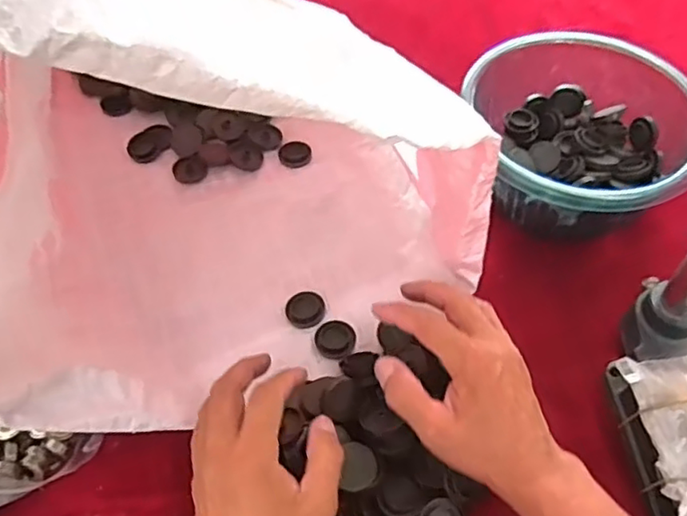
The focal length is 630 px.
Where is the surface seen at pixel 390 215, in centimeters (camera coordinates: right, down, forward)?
(4.4, -3.8, 58.5)

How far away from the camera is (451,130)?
38.8cm

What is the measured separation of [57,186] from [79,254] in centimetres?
9.1

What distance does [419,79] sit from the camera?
0.388 metres

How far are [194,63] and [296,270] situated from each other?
12.46 inches

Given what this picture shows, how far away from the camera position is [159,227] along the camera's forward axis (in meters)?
0.596

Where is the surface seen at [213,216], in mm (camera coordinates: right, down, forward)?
(-121, -37, 602)

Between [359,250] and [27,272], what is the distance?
0.878 feet

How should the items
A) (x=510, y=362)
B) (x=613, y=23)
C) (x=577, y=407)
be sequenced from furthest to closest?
(x=613, y=23) → (x=577, y=407) → (x=510, y=362)

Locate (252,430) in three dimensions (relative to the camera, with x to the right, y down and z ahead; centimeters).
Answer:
(-5.4, 10.4, 37.1)

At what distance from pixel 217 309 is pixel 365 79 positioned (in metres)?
0.253

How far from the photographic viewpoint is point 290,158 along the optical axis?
63.6 centimetres

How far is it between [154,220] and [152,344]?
148 millimetres

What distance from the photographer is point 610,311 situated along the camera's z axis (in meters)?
0.530

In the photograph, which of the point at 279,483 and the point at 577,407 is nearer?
the point at 279,483

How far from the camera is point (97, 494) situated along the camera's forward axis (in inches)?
17.43

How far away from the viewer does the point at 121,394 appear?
17.12 inches

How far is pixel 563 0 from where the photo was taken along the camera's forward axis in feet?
2.665

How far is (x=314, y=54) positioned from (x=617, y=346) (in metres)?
0.347

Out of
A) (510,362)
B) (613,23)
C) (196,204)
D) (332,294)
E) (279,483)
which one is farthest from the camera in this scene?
(613,23)

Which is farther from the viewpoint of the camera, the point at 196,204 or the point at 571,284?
the point at 196,204

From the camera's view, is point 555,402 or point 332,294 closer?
point 555,402

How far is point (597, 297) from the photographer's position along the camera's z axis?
0.540 m
